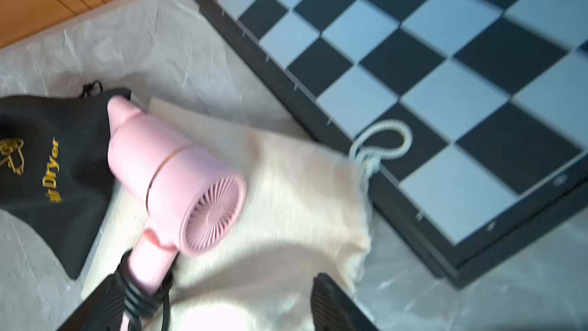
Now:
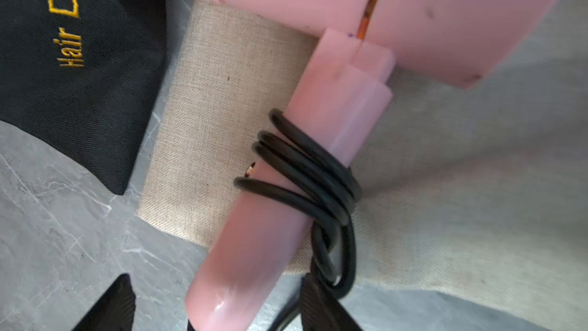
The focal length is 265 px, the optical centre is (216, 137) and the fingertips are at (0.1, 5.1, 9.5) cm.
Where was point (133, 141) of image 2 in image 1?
[85, 248]
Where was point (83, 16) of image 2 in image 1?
[58, 188]
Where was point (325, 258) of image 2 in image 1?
out of view
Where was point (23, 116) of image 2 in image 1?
[33, 222]
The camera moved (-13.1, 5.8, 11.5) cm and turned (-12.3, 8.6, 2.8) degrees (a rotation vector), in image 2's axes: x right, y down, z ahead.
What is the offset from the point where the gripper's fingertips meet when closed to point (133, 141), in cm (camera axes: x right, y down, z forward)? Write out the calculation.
In image 1: (85, 248)
Lens distortion: small
Without the rotation = (85, 248) rotated by (12.3, -8.6, -2.8) degrees = (47, 199)
Parallax in x = 47 - 133 = -86 px
Pixels from centre = 47 - 216 = -169 px
Depth = (focal length * move right - pixels from centre * move ahead) / parallax = (265 * (-13.1) - (-169) * 11.5) / (-86) = (-3471.5 - (-1943.5)) / (-86) = -1528 / (-86) = 17.8 cm
Right of the camera = (x - centre x) * depth / focal length = (133 - 216) * 17.8 / 265 = -5.6 cm
Down from the camera = (y - centre y) * depth / focal length = (141 - 137) * 17.8 / 265 = 0.3 cm
Offset = (right, down, depth) - fingertips = (-5.6, 0.3, 17.8) - (0.1, 5.1, 9.5) = (-5.7, -4.8, 8.3) cm
If I closed now, would that point be between the fingertips? no
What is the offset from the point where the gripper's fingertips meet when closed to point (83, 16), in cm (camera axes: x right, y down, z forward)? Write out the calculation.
In image 1: (58, 188)
Lens distortion: small, but non-square pixels can throw off triangulation
Estimated depth: about 13.5 cm
Right of the camera: about -6.8 cm
Down from the camera: about -5.7 cm
Offset = (right, down, depth) - fingertips = (-6.8, -5.7, 13.5) - (0.1, 5.1, 9.5) = (-6.9, -10.8, 4.0) cm
If I closed now, would that point be between the fingertips? no
